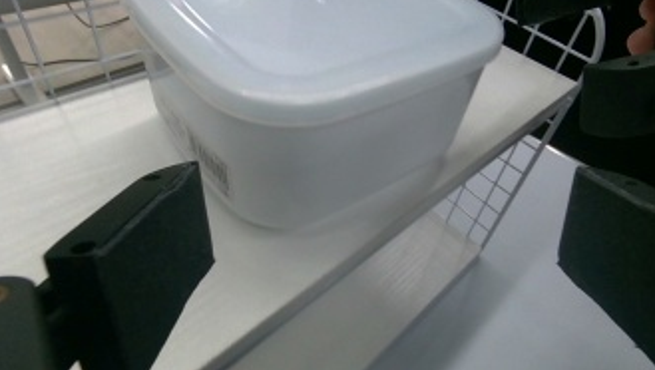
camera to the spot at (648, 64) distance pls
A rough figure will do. 11 centimeters or so.
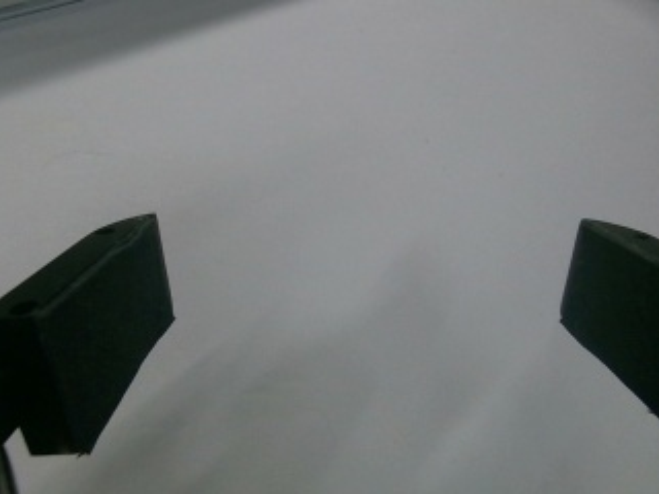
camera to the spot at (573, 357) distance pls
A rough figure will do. 14 centimeters or so.
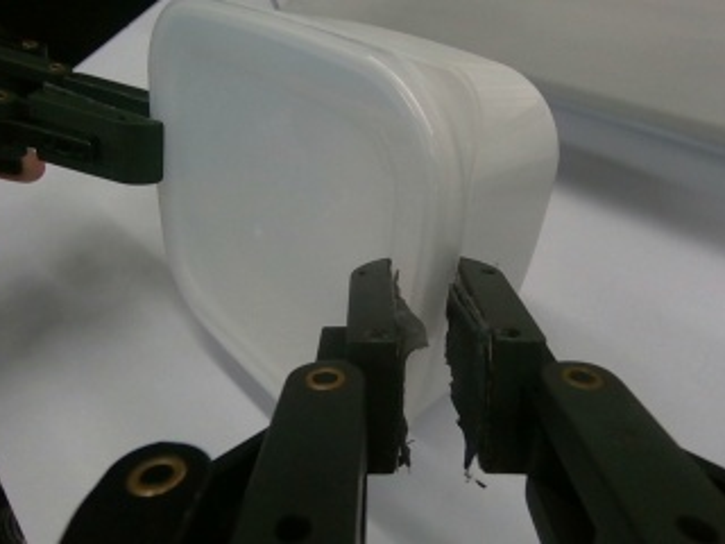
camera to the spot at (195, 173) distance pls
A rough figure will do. 17 centimeters or so.
